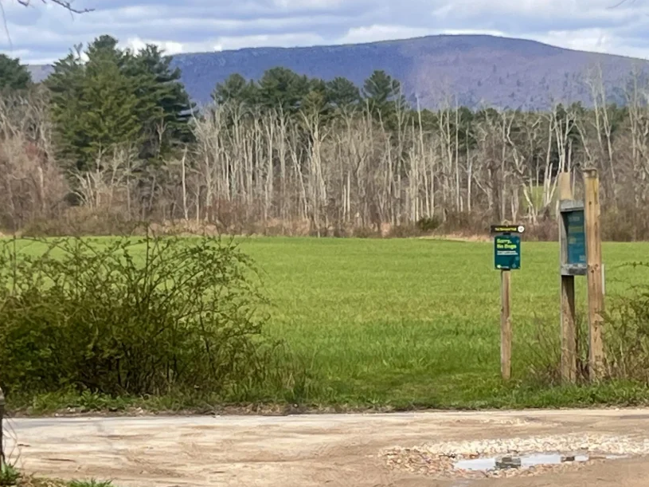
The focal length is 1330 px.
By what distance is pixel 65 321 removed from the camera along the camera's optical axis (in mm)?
16384

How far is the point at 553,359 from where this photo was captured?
56.7 feet

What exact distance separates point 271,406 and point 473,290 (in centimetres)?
2897

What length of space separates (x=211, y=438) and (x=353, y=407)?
131 inches

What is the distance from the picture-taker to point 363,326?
2881 centimetres

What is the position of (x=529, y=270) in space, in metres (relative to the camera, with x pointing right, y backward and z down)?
(8.82, -57.03, 1.17)

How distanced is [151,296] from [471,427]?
15.9ft

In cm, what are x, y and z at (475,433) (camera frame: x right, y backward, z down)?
(148, -1293, 186)

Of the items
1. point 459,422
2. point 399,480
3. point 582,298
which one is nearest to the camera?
point 399,480

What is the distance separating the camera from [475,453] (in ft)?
38.4

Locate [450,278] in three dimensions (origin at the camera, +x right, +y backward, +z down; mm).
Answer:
(4923, -51864, 1371)

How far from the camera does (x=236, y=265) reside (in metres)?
17.7

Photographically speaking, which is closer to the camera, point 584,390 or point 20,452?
point 20,452

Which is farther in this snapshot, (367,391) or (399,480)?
(367,391)

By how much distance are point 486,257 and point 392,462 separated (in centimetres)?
5998

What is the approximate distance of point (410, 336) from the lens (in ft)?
85.2

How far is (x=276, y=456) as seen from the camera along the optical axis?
1165 centimetres

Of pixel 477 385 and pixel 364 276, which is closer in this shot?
pixel 477 385

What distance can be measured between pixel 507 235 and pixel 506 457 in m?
7.52

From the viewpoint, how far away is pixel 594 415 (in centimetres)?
1424

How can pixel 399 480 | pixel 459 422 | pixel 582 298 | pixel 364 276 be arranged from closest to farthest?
pixel 399 480 → pixel 459 422 → pixel 582 298 → pixel 364 276

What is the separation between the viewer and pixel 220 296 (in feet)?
60.9

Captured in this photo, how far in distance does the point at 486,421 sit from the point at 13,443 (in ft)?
16.0
